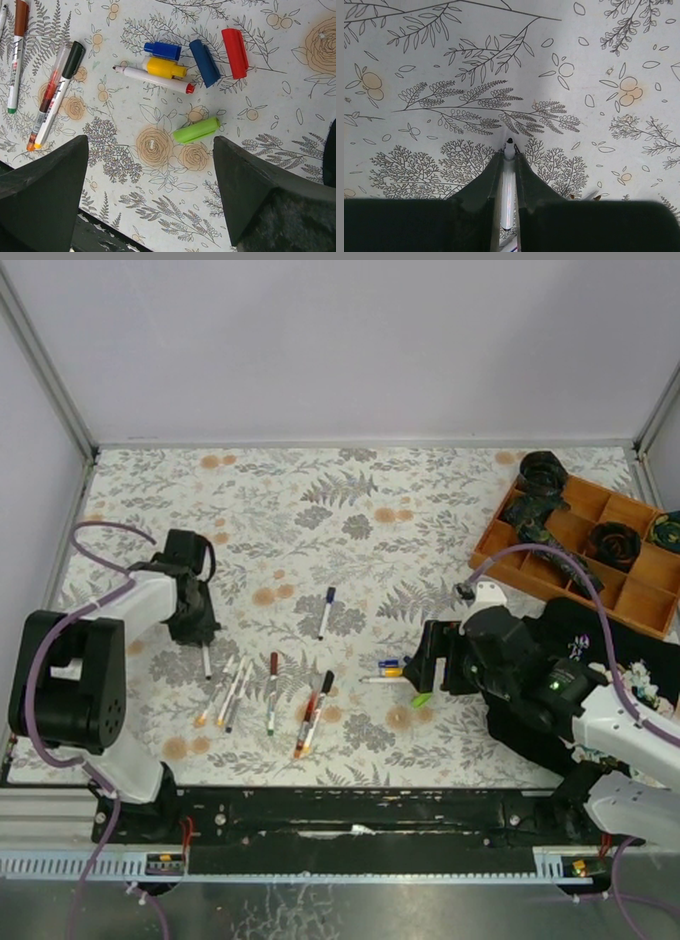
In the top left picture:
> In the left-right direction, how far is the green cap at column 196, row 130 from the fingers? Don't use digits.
four centimetres right
